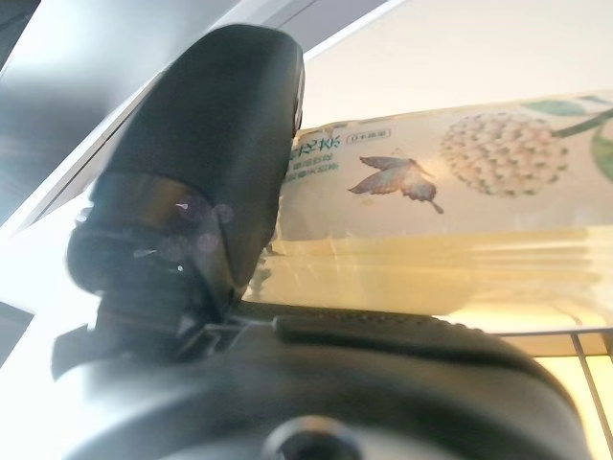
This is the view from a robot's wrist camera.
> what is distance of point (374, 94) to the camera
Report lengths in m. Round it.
About 0.24 m.
